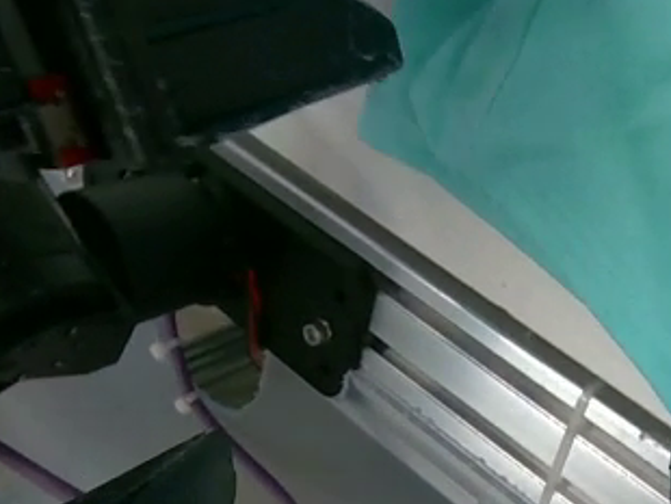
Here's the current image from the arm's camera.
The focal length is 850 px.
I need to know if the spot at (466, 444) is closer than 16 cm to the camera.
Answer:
no
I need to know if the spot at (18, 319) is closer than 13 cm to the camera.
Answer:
no
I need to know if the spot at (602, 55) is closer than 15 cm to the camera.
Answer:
no
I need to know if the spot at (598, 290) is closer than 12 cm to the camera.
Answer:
no
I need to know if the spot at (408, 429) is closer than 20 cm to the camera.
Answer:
no
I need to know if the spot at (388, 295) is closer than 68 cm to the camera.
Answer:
yes
